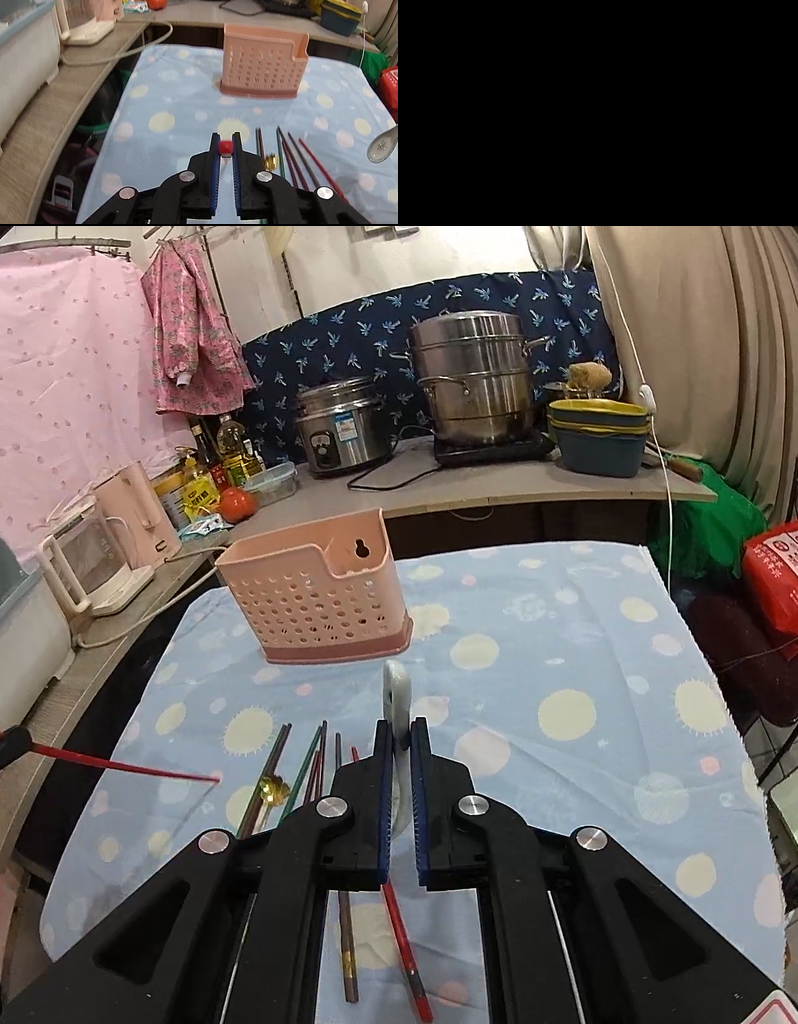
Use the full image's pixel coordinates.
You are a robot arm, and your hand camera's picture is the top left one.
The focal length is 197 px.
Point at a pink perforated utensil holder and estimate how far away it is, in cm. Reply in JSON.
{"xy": [264, 63], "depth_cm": 39.1}
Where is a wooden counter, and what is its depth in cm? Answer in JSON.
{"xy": [65, 84], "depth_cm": 32.6}
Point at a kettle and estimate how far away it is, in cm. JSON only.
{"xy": [82, 7], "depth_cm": 41.9}
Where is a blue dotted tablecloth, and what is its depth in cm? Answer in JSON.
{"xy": [168, 103], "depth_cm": 40.5}
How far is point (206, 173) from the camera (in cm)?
8.1
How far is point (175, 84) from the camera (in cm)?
45.6
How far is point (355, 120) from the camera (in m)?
0.398
